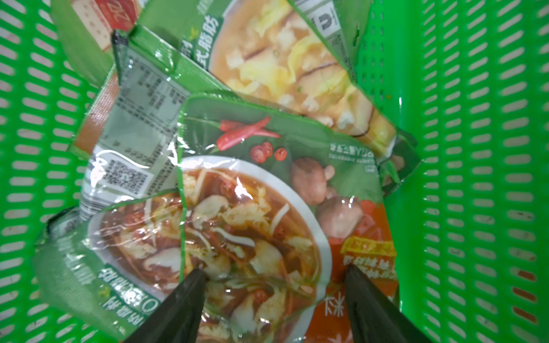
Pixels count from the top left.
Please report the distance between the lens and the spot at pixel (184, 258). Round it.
About 3 inches.
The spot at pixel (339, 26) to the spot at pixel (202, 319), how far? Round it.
About 6 inches.
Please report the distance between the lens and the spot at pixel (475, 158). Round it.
About 4 inches.
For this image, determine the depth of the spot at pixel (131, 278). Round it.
About 3 inches.
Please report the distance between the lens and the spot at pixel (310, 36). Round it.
About 3 inches.
